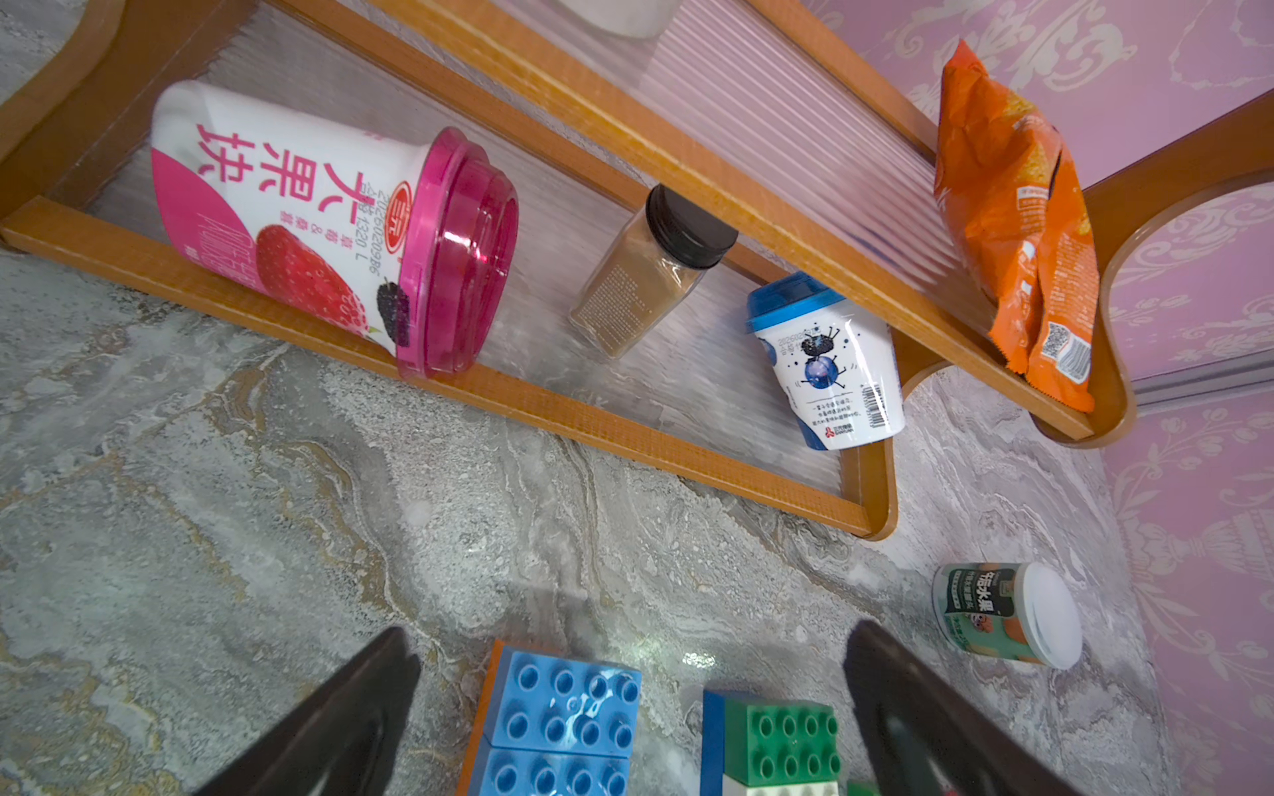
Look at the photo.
Input: The blue block at column 564, row 706 — how long is it in cm? Just the number.
Output: 6.5
Input: How far is the blue block at column 564, row 706 from where the picture was taken in cm? Just the number.
Output: 19.0
Input: I'm wondering how far the orange snack bag at column 1002, row 150 is from the blue block at column 564, row 706. Answer in cm. Just the number.
Output: 30.2
